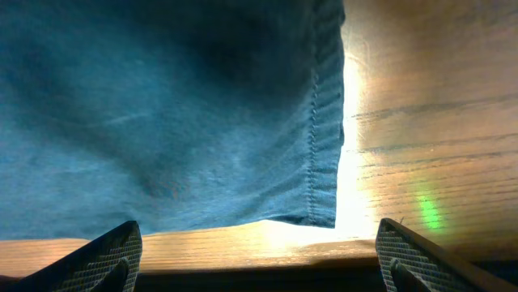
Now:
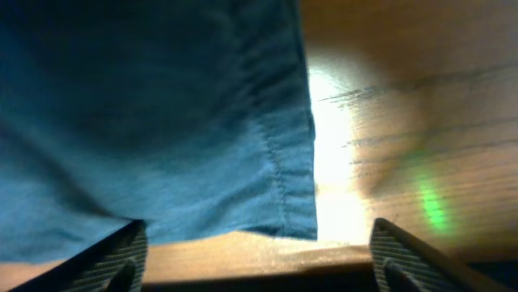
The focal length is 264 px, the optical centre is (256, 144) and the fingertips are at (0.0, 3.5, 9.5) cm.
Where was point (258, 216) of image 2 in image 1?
[288, 206]
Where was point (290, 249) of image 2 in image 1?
[307, 241]
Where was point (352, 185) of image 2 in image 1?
[365, 184]
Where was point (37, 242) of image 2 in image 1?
[98, 220]
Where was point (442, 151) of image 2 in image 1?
[437, 159]
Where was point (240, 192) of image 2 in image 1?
[278, 187]
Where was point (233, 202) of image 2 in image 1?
[270, 195]
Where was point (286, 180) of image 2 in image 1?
[316, 176]
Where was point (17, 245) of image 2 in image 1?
[82, 223]
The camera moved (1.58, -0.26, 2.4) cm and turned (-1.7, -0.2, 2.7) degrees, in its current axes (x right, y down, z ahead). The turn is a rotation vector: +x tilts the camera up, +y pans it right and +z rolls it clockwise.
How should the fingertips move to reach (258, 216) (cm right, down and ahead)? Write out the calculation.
Match in image 1: (288, 206)
Lens distortion: small
Corrected for the turn = (288, 206) rotated by (1.7, 0.2, -2.7) degrees = (291, 196)
Shift in x = 291 - 258 = 33 px
Pixels from centre = 291 - 256 = 35 px
Depth = (focal length * move right - pixels from centre * move ahead) / shift = (264 * 1.58 - 35 * 2.4) / 33 = (417.12 - 84) / 33 = 333.12 / 33 = 10.1 cm
Right of the camera = (x - centre x) * depth / focal length = (258 - 256) * 10.1 / 264 = 0.1 cm
Down from the camera = (y - centre y) * depth / focal length = (216 - 144) * 10.1 / 264 = 2.8 cm
From the fingertips = (right, down, depth) - fingertips = (0.1, 2.8, 10.1) - (0.0, 3.5, 9.5) = (0.1, -0.7, 0.6) cm
If I closed now, would that point be between the fingertips? maybe
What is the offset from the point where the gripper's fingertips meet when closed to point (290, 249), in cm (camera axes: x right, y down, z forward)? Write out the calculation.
Match in image 1: (307, 241)
Lens distortion: small
Corrected for the turn = (307, 241) rotated by (1.7, 0.2, -2.7) degrees = (312, 230)
Shift in x = 312 - 290 = 22 px
Pixels from centre = 312 - 256 = 56 px
Depth = (focal length * move right - pixels from centre * move ahead) / shift = (264 * 1.58 - 56 * 2.4) / 22 = (417.12 - 134.4) / 22 = 282.72 / 22 = 12.9 cm
Right of the camera = (x - centre x) * depth / focal length = (290 - 256) * 12.9 / 264 = 1.7 cm
Down from the camera = (y - centre y) * depth / focal length = (249 - 144) * 12.9 / 264 = 5.1 cm
From the fingertips = (right, down, depth) - fingertips = (1.7, 5.1, 12.9) - (0.0, 3.5, 9.5) = (1.7, 1.6, 3.4) cm
If I closed now, would that point be between the fingertips? no
